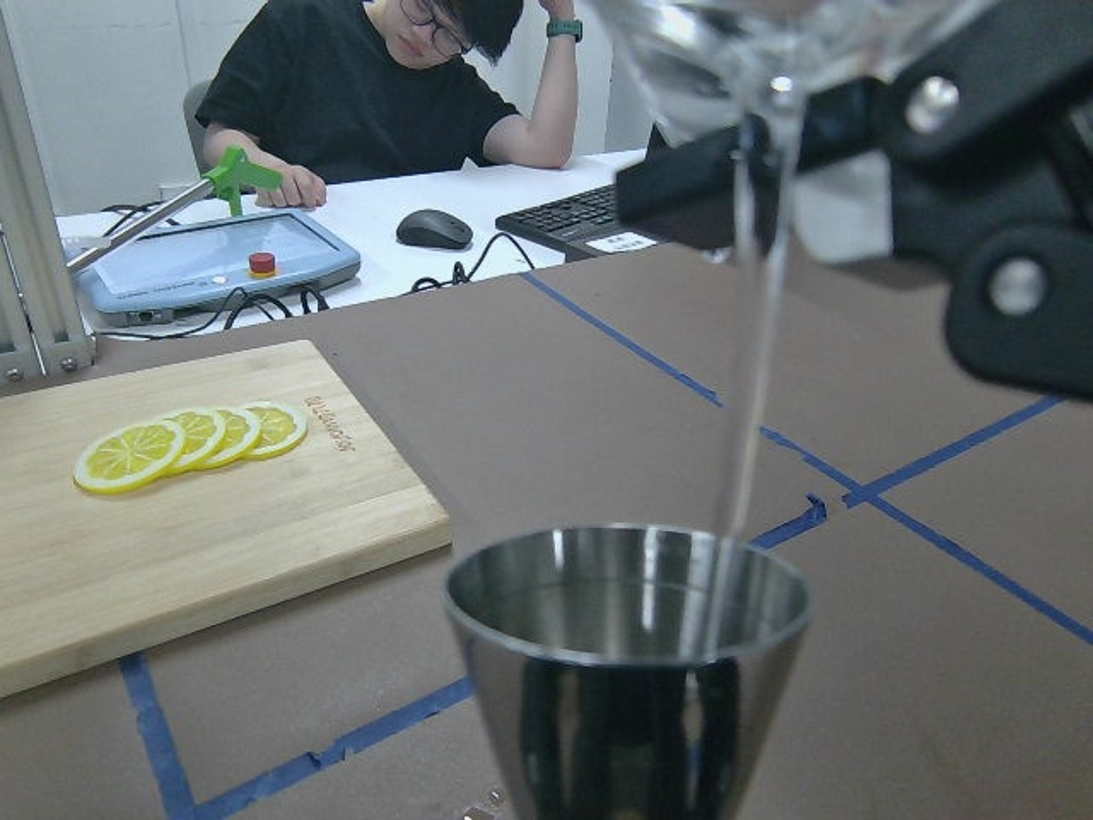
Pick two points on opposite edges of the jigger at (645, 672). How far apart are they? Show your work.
Real size ≈ 4.5 cm
Opposite edges: (467, 672), (791, 672)
Size in pixels = 791 - 467 = 324 px
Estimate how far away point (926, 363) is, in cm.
64.7
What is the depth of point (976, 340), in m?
0.072
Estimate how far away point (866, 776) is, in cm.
32.0
